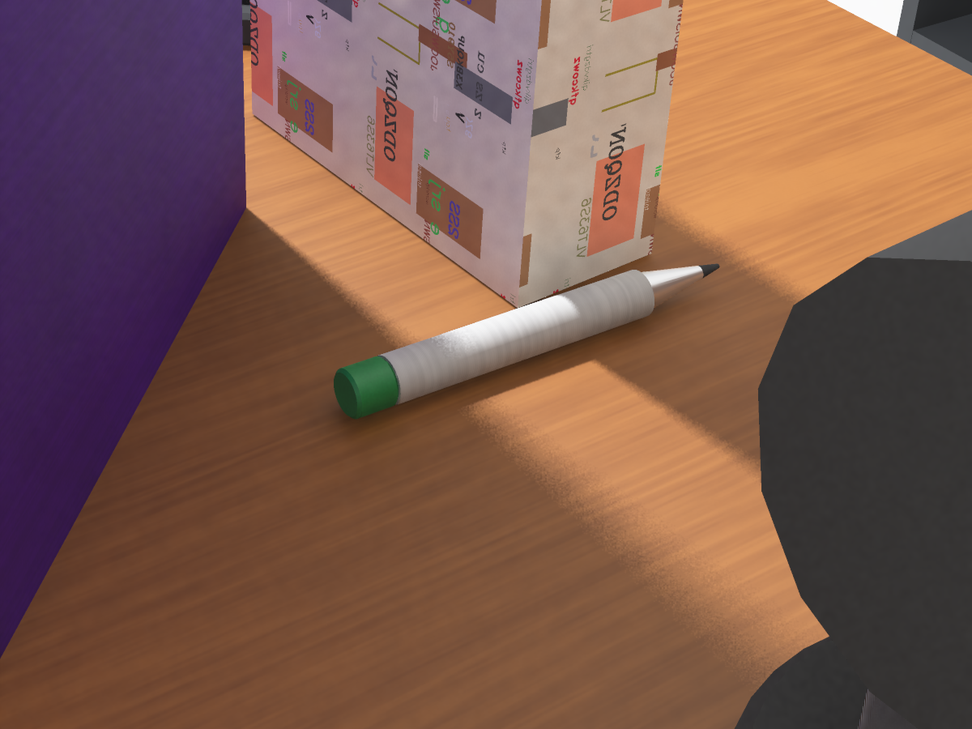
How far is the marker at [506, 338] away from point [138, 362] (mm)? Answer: 109 mm
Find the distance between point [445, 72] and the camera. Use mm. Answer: 592 mm
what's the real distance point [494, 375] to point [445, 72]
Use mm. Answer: 98 mm
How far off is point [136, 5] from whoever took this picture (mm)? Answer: 498 mm
